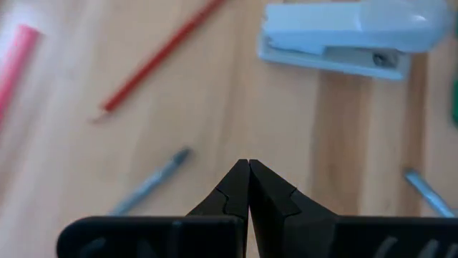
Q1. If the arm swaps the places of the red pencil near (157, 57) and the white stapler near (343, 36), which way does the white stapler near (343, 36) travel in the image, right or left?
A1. left

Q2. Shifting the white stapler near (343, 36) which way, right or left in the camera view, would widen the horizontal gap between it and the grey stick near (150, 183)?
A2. right

